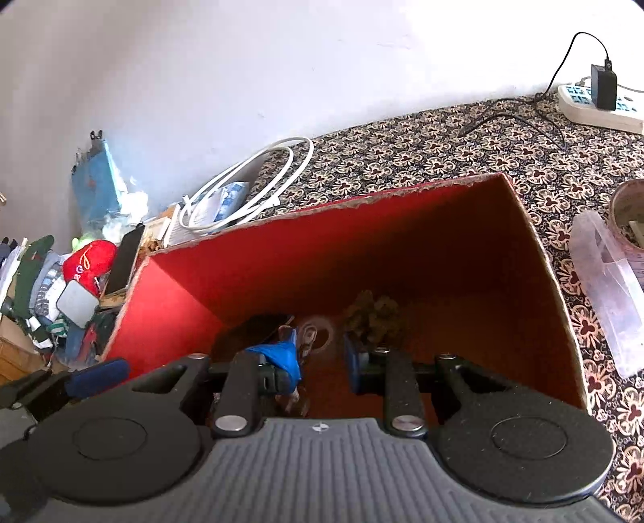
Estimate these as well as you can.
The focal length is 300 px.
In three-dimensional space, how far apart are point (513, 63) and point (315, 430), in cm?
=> 59.1 centimetres
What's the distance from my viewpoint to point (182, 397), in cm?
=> 6.2 centimetres
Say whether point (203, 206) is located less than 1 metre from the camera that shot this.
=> yes
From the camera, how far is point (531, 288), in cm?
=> 12.9 centimetres
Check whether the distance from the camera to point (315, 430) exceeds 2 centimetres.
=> yes
